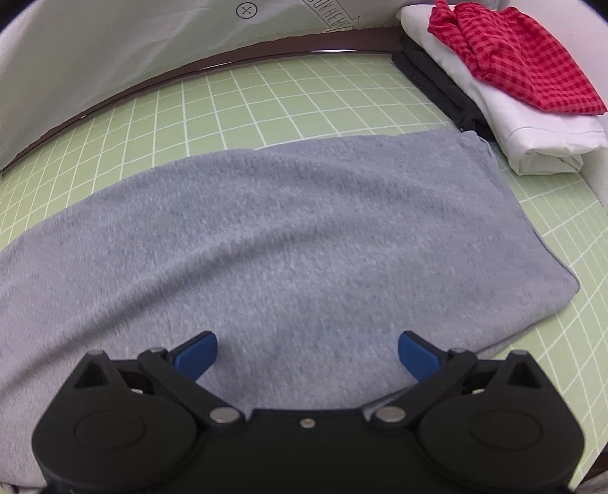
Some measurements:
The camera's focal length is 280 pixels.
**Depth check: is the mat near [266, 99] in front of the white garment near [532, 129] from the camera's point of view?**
no

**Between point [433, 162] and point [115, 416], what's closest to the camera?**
point [115, 416]

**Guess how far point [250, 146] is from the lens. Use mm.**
~258 millimetres

